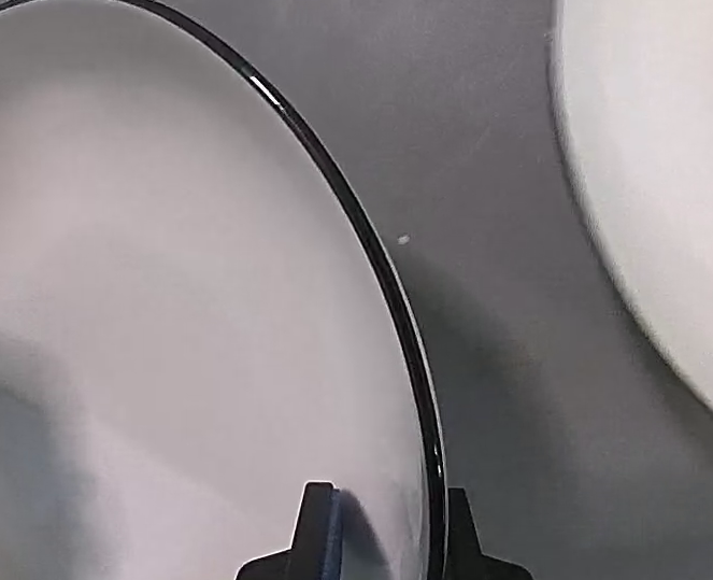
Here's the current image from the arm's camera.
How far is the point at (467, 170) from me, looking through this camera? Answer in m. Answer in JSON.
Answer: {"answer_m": 0.168}
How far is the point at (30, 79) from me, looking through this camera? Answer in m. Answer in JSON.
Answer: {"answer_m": 0.118}
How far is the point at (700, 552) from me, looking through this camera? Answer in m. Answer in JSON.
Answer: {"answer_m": 0.149}
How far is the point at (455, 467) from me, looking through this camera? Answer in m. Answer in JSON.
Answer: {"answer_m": 0.171}
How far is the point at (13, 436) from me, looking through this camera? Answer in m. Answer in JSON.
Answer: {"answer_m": 0.151}
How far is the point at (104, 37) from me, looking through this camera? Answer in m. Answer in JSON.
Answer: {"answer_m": 0.107}
